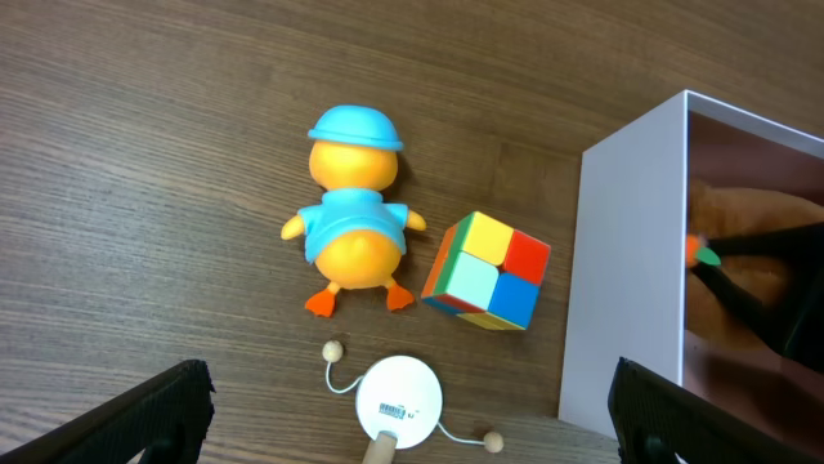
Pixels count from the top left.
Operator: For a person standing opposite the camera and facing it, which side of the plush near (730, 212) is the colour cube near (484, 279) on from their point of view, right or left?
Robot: right
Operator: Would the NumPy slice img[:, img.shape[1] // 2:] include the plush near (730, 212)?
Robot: yes
